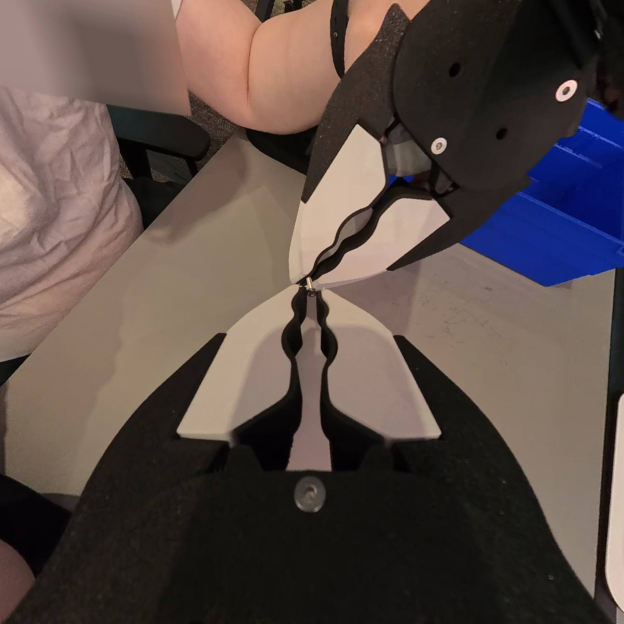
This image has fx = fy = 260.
**Question:** Please report the distance between the lens and the spot at (599, 466). Report lengths in millimeters. Answer in a sentence.
**Answer:** The spot at (599, 466) appears at a camera distance of 289 mm.

**Question:** Depth estimate for the spot at (317, 325), please. Report lengths in millimeters. Use a full sentence.
**Answer:** The distance from the camera to the spot at (317, 325) comes out to 294 mm.

**Question:** Give me the range from the camera to the spot at (128, 268). Report lengths in millimeters. Answer in a sentence.
**Answer:** The spot at (128, 268) lies at roughly 283 mm from the camera.

**Question:** Which is closest to the camera between the spot at (542, 316) and the spot at (74, 190)? Answer in a sentence.
**Answer:** Of the spot at (542, 316) and the spot at (74, 190), the shallower in depth is the spot at (74, 190).

**Question:** How far from the spot at (599, 466) is the spot at (595, 428), in millimeters? Answer in a sentence.
**Answer:** The vector from the spot at (595, 428) to the spot at (599, 466) has a length of 39 mm.

**Question:** How far is the spot at (128, 268) to the spot at (74, 190), in millimeters? Answer in a sentence.
**Answer:** The spot at (128, 268) and the spot at (74, 190) sit about 109 mm from each other.

**Question:** What distance separates the spot at (542, 316) from the spot at (6, 505), in millimeters? Answer in a sentence.
**Answer:** The Euclidean distance from the spot at (542, 316) to the spot at (6, 505) measures 568 mm.

